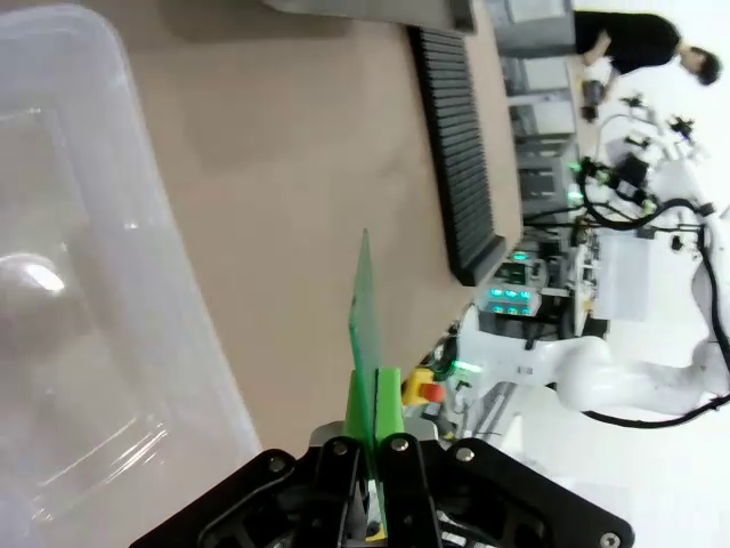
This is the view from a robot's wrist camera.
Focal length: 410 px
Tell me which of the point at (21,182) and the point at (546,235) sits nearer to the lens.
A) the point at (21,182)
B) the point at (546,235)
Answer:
A) the point at (21,182)
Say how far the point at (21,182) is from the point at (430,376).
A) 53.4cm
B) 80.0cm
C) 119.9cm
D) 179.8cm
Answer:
B) 80.0cm
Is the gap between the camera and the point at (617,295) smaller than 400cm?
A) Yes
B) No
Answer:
A) Yes
